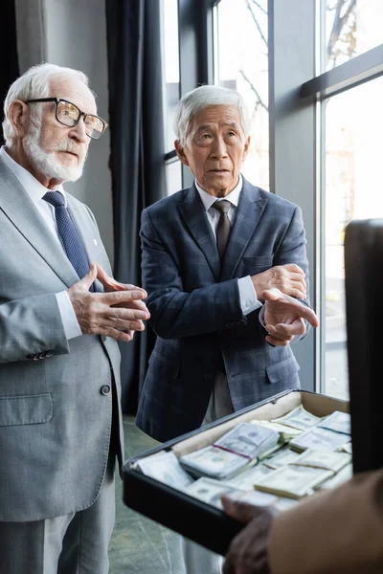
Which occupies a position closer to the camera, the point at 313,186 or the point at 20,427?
the point at 20,427

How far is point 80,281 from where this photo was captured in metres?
1.33

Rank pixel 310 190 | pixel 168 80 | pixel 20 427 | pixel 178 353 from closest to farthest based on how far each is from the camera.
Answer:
pixel 20 427
pixel 178 353
pixel 310 190
pixel 168 80

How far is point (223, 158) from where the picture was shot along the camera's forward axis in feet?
4.99

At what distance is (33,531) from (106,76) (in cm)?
368

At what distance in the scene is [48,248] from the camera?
1.38 metres

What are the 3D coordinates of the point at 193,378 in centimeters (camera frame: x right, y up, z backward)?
(1, -27, -150)

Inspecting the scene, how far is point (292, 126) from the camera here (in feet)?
7.11

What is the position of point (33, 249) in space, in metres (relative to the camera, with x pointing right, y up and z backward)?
(-0.42, 0.10, -1.35)

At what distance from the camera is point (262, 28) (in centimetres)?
251

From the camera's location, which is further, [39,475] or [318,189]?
[318,189]

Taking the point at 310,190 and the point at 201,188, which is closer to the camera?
the point at 201,188

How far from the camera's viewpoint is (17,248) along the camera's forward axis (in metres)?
1.32

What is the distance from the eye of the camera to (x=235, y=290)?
1.38 metres

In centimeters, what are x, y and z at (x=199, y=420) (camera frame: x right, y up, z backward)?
(2, -39, -149)

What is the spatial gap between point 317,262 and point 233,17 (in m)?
1.53

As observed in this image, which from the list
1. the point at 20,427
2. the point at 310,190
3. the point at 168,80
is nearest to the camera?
the point at 20,427

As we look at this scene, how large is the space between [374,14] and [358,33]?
0.10 m

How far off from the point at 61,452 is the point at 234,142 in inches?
39.3

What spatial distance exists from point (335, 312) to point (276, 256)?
2.77ft

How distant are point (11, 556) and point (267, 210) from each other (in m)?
1.18

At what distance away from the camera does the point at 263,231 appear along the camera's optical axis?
152cm

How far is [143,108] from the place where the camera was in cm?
375
